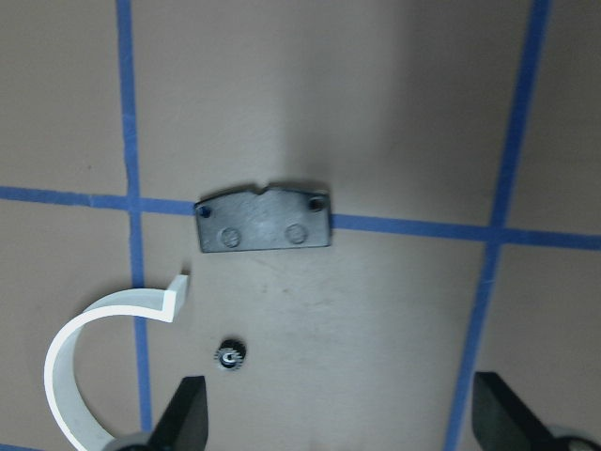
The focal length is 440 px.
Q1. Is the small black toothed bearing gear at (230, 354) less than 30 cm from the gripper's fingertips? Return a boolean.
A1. true

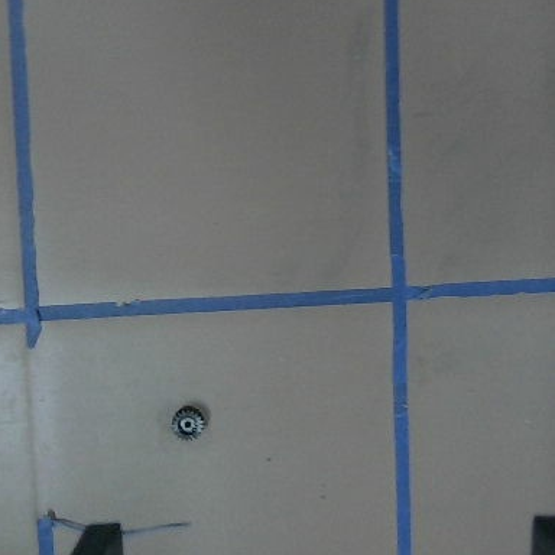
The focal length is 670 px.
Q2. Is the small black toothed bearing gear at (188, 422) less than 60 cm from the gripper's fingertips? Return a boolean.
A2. true

